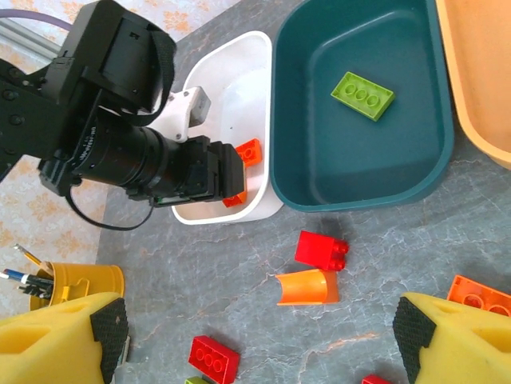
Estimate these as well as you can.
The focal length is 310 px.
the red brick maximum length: 2 inches.
